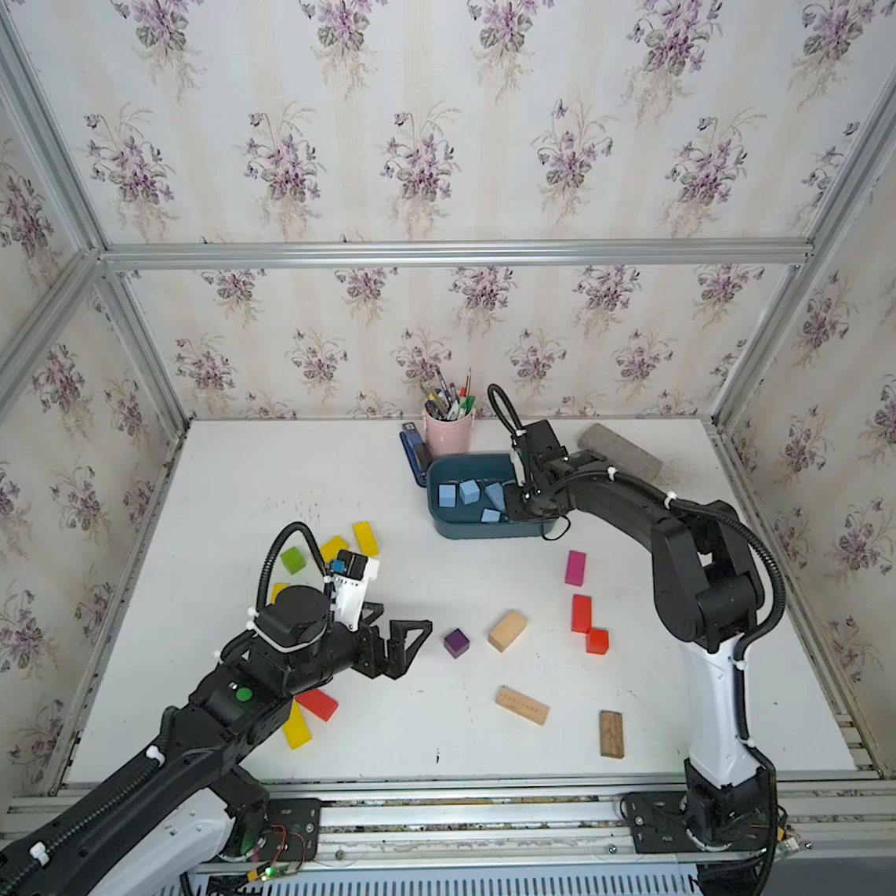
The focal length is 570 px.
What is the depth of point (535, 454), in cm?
83.3
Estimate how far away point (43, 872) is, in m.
0.418
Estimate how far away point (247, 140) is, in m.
0.852
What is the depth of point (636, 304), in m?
1.079
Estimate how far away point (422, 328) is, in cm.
111.0
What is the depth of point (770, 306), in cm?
106.8
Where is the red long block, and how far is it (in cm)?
(581, 603), 95.4 cm
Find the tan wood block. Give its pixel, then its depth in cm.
(514, 622), 91.9 cm
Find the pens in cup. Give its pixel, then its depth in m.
(447, 404), 1.125 m
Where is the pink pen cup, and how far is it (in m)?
(442, 438), 1.132 m
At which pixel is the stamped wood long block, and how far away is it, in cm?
(509, 699), 84.4 cm
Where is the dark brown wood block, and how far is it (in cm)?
(611, 723), 82.6 cm
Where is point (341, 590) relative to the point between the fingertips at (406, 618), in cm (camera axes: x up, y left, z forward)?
5.5, 7.4, -8.1
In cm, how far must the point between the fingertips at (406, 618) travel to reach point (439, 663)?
17.5
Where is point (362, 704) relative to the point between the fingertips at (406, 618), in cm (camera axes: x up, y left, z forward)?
-14.9, 7.0, 8.3
